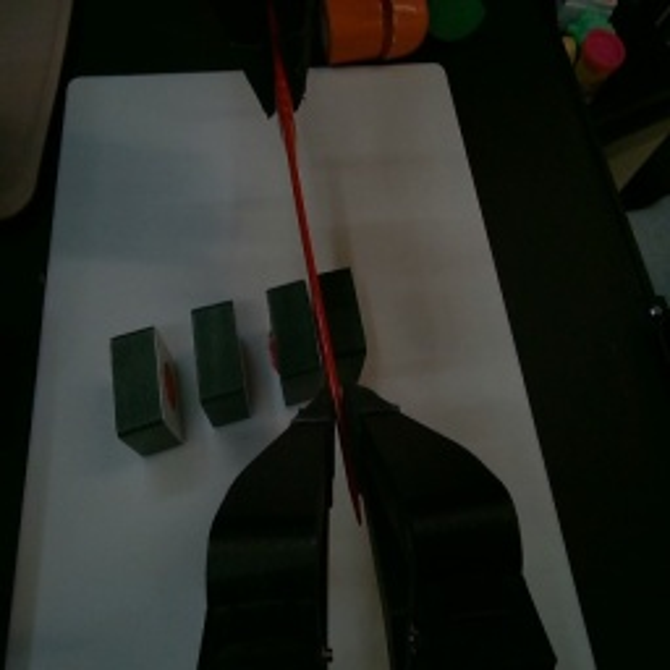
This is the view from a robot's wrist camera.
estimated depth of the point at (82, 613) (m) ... 0.158
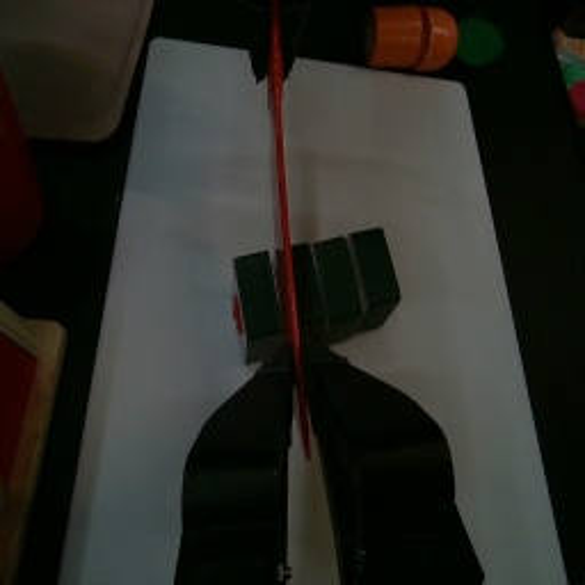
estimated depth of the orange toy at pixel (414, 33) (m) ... 0.247
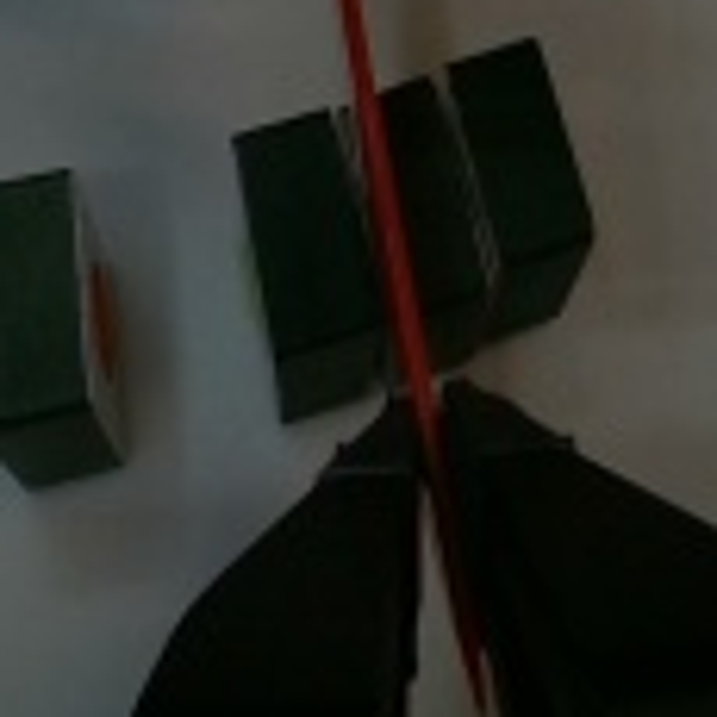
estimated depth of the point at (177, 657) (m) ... 0.081
